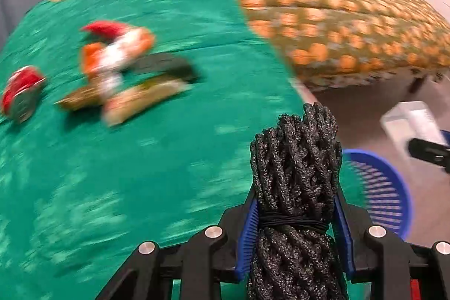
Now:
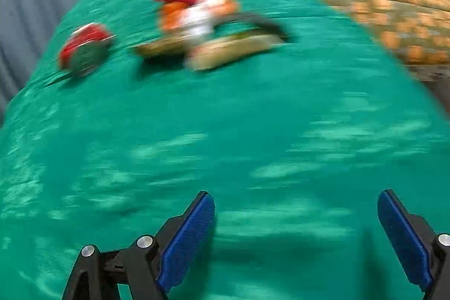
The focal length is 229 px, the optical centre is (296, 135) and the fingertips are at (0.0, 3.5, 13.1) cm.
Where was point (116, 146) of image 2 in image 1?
[54, 204]
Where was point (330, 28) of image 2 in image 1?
[244, 59]
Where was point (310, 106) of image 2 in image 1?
[208, 161]
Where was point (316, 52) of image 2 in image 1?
[224, 93]
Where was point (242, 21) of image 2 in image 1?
[150, 68]
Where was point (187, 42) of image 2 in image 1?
[101, 96]
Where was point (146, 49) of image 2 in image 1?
[68, 104]
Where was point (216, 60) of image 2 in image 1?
[126, 114]
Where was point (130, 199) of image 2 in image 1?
[74, 255]
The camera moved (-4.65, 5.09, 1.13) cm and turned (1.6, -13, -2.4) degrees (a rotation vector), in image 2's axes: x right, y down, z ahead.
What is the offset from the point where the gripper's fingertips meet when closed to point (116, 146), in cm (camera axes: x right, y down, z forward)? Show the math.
Same point in image 1: (54, 204)
Lens distortion: too large to triangulate
Depth ≈ 14.9 cm
Right of the camera ≈ -15.3 cm
Down from the camera ≈ 1.0 cm
Offset = (right, down, depth) - fingertips = (-15.3, 1.0, 14.9) - (0.0, 3.5, 13.1) = (-15.3, -2.5, 1.8) cm
Would the fingertips close on that exact spot? no
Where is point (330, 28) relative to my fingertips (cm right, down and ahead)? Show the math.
Same point in image 1: (244, 59)
Lens distortion: too large to triangulate
Depth ≈ 28.7 cm
Right of the camera ≈ 4.6 cm
Down from the camera ≈ -14.6 cm
Offset = (right, down, depth) - fingertips = (4.6, -14.6, 28.7) - (0.0, 3.5, 13.1) = (4.6, -18.1, 15.6) cm
Would the fingertips close on that exact spot? no
